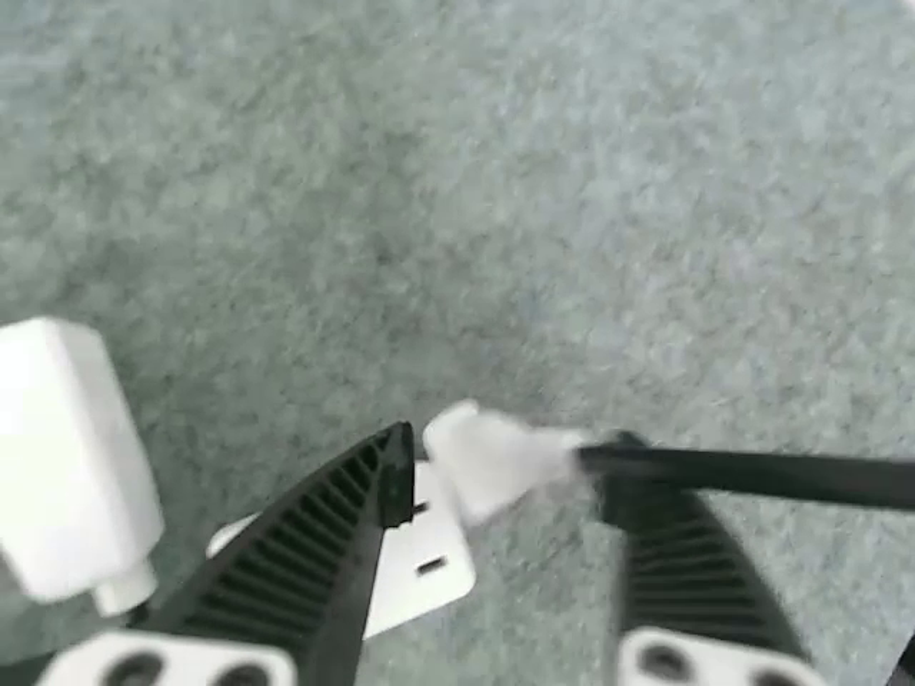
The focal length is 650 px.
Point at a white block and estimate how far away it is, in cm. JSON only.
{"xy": [72, 458], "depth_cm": 12.4}
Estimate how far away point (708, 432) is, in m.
0.18
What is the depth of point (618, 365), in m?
0.18
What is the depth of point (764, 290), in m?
0.19
